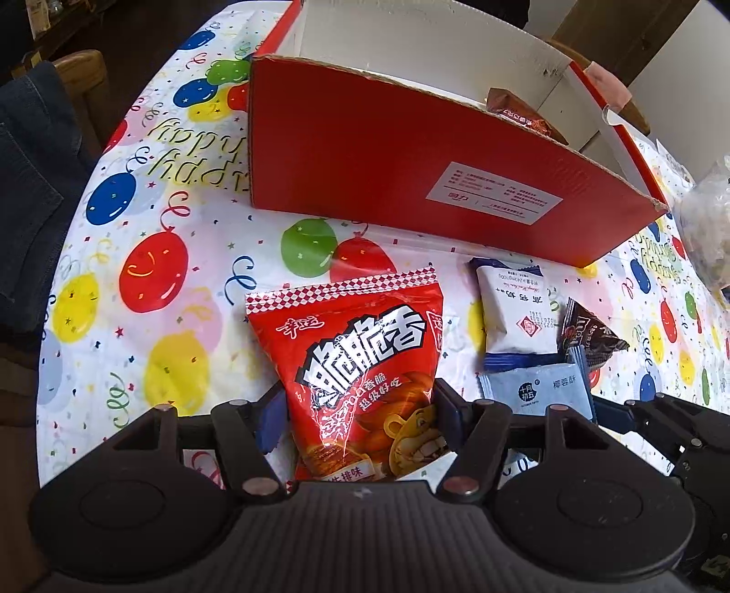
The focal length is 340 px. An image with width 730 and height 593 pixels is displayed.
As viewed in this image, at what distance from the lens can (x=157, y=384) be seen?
0.153 meters

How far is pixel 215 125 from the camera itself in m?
0.222

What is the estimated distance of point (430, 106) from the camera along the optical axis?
125mm

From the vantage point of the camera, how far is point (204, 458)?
0.142m

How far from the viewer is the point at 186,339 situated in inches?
6.53

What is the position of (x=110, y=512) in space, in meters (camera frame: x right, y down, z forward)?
(-0.048, 0.040, 0.042)

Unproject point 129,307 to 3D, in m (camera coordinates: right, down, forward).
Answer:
(-0.132, 0.002, 0.163)

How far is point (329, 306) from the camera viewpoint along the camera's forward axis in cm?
15.7

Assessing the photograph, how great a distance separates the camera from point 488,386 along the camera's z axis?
0.195m

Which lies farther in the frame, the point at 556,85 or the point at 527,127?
the point at 556,85

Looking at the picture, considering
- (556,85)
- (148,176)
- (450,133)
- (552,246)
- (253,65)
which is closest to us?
(253,65)

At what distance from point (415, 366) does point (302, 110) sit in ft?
0.405

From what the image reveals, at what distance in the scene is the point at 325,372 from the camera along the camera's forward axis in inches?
5.52

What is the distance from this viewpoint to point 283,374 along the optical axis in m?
0.138

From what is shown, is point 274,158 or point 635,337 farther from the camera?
point 635,337

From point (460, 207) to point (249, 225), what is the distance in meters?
0.128

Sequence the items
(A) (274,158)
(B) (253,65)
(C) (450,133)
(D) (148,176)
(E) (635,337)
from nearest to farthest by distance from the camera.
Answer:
(B) (253,65) → (C) (450,133) → (A) (274,158) → (D) (148,176) → (E) (635,337)

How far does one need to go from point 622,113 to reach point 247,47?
3.117 ft

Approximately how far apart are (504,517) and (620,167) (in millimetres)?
291

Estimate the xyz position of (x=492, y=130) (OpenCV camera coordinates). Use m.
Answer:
(0.060, -0.079, 0.133)

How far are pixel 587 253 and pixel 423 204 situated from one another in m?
0.157

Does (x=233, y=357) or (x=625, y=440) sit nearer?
(x=233, y=357)

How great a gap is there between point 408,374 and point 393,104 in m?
0.116
